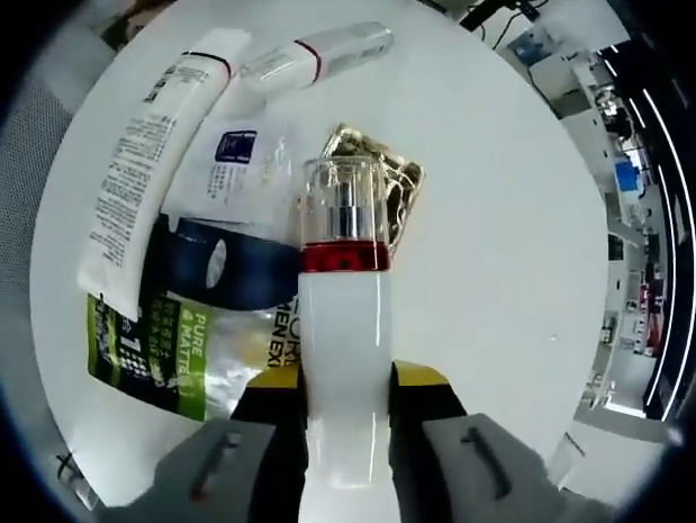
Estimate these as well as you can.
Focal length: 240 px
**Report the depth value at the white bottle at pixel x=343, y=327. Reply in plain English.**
From the lens, the white bottle at pixel x=343, y=327 is about 87 millimeters away.

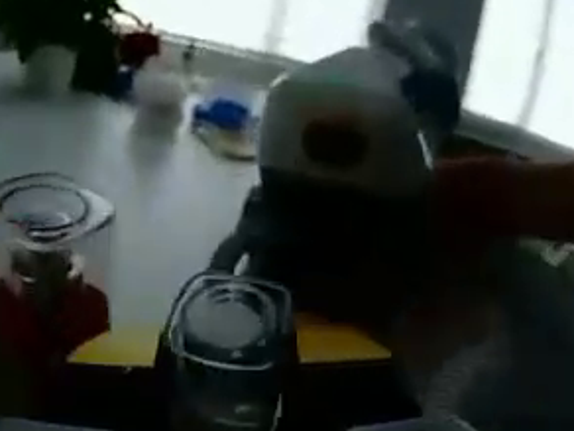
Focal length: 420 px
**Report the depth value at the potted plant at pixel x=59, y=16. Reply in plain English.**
From the lens, the potted plant at pixel x=59, y=16 is about 768 millimeters away.

